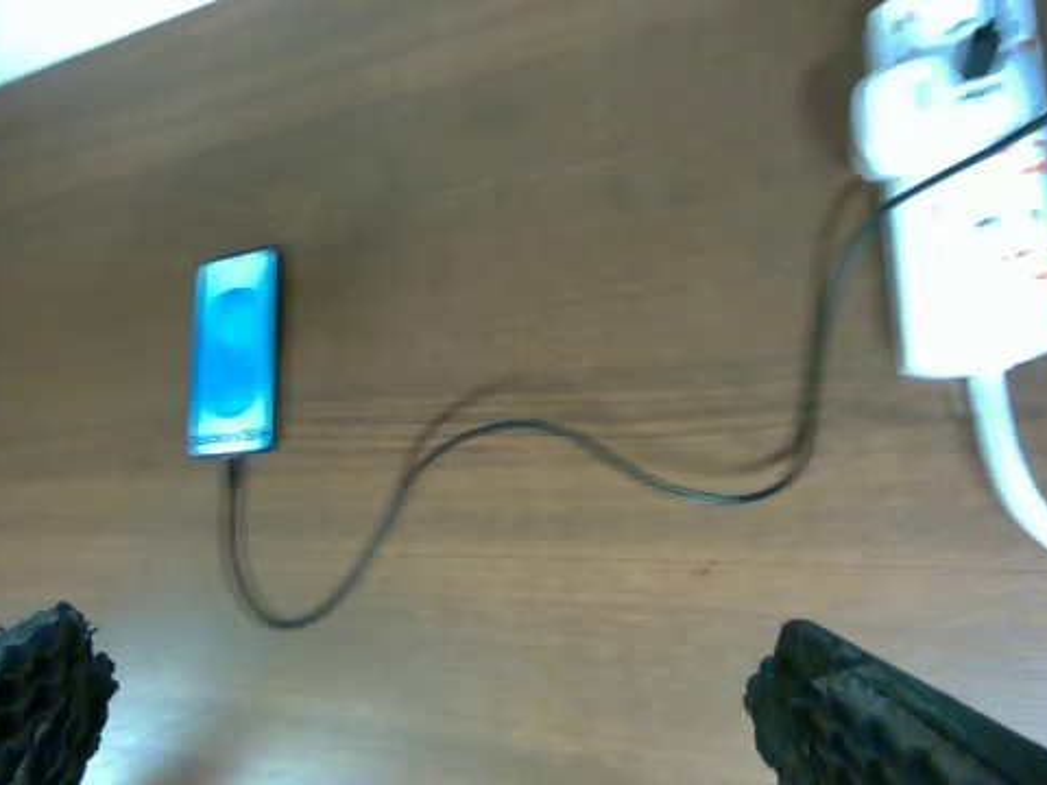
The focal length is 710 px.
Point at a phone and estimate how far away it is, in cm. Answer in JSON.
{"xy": [232, 426], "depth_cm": 53.4}
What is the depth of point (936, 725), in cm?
6.4
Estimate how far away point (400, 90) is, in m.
0.54
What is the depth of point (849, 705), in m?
0.07
